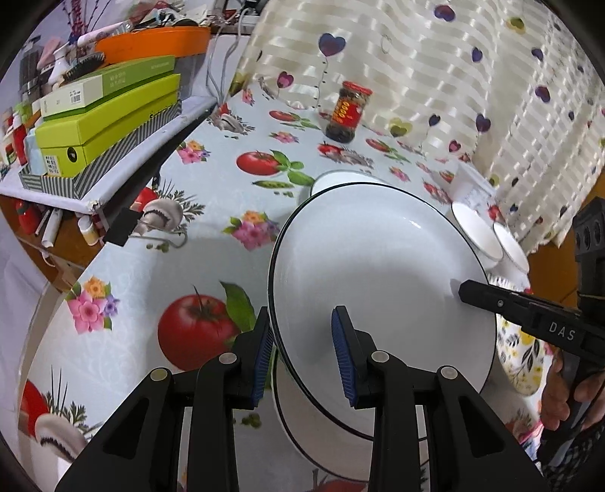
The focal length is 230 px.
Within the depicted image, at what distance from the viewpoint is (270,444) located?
12.3cm

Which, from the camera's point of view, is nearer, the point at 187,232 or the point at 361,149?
the point at 187,232

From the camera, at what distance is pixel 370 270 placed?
0.519 feet

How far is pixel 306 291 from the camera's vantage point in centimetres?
13.4

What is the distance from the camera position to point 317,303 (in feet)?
0.44

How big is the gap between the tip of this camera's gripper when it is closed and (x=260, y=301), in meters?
0.07

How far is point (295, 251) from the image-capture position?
0.14 meters

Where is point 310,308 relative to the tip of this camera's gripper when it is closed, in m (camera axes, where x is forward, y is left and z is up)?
(0.001, -0.006, 0.004)

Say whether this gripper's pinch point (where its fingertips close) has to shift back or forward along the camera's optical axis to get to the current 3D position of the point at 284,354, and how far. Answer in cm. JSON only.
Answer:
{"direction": "back", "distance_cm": 3.8}

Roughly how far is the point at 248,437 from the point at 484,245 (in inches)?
16.26

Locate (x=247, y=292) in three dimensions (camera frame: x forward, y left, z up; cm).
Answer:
(19.5, 4.6, -3.3)

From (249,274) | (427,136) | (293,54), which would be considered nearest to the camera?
(249,274)

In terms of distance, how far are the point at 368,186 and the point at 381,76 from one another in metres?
0.51

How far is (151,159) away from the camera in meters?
0.32

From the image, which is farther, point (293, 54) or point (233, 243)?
point (293, 54)

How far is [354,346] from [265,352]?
37 millimetres

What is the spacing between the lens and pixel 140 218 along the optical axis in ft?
0.68

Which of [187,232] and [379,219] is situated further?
[187,232]

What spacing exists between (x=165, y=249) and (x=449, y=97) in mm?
733

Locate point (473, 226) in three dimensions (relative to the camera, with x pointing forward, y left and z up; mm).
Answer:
(314, -293, 47)

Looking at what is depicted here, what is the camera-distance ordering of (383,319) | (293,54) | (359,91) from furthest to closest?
(293,54)
(359,91)
(383,319)

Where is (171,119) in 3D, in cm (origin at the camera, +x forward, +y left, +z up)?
(37.7, 27.4, 28.7)

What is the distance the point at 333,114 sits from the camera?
1.394 feet

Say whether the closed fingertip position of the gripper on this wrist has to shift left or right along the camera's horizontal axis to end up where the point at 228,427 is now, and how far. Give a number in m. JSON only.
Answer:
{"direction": "left", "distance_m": 0.019}

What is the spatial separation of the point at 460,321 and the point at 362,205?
0.393 feet

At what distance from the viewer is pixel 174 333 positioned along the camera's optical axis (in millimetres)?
155

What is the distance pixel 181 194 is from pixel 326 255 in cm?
19.9
